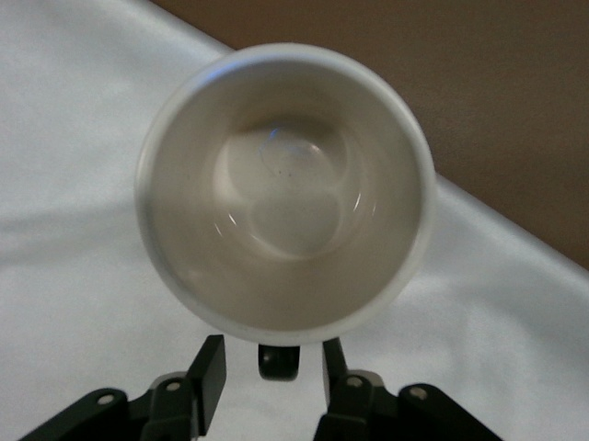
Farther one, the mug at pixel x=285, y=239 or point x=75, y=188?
Between the mug at pixel x=285, y=239 and point x=75, y=188, the greater distance from the camera belongs to point x=75, y=188.
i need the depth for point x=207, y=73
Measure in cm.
Point x=207, y=73 sits 13.2 centimetres from the camera.
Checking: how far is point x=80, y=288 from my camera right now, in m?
In camera coordinates, point x=80, y=288 has a depth of 0.225 metres.
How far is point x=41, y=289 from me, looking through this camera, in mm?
From the lens, point x=41, y=289 is about 225 millimetres away.
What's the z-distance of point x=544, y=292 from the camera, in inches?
Seen from the camera, point x=544, y=292 lies at a depth of 8.6 inches.
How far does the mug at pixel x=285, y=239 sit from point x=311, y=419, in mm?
The real-world distance between point x=311, y=419 and the mug at pixel x=285, y=239 is approximately 131 millimetres.
